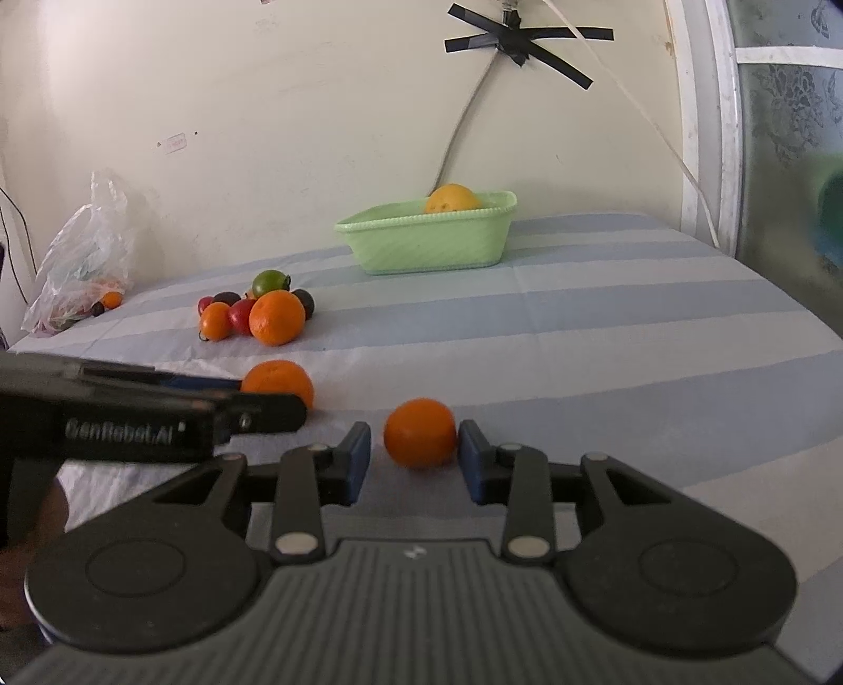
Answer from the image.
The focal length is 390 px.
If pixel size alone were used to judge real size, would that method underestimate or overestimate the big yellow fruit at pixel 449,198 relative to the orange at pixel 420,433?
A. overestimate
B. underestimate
B
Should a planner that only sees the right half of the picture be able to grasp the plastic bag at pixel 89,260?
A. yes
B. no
B
